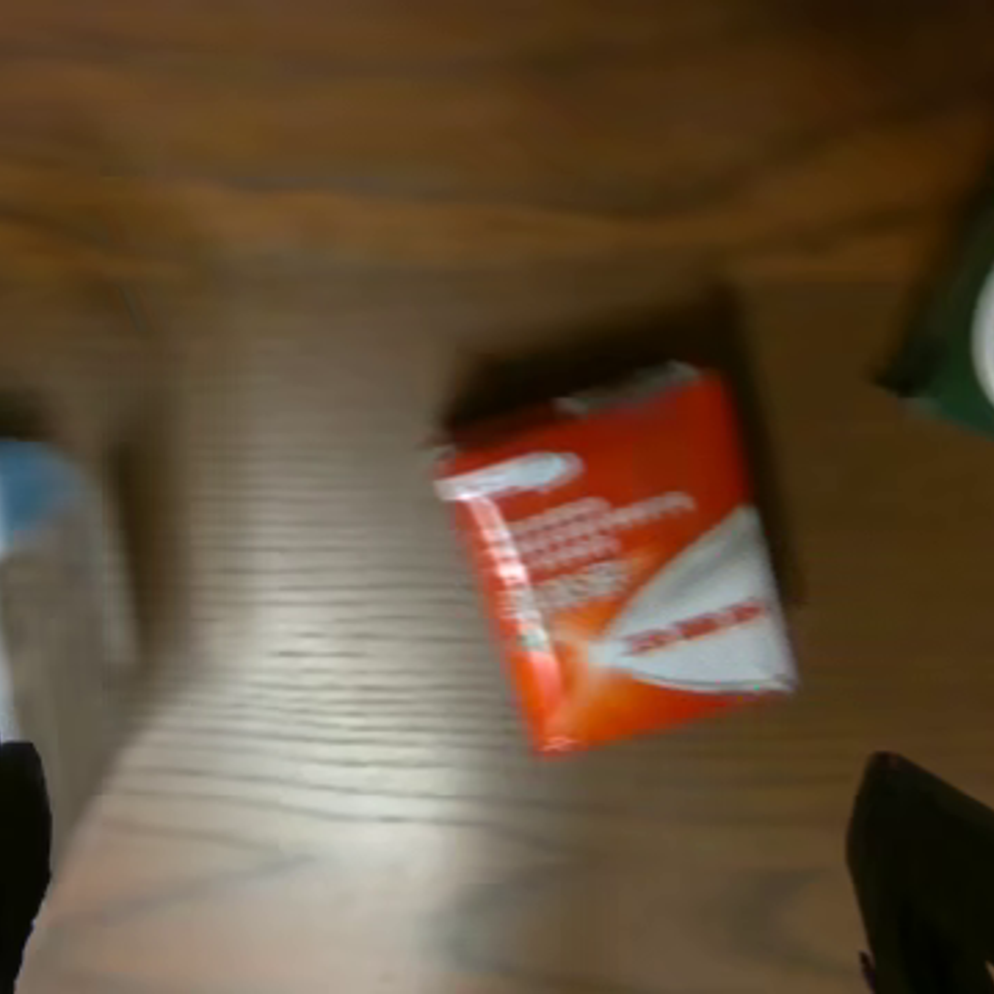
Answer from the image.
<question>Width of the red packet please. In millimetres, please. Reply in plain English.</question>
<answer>I'd estimate 68 millimeters.</answer>
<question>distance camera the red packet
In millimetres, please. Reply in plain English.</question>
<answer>206 millimeters, roughly.</answer>
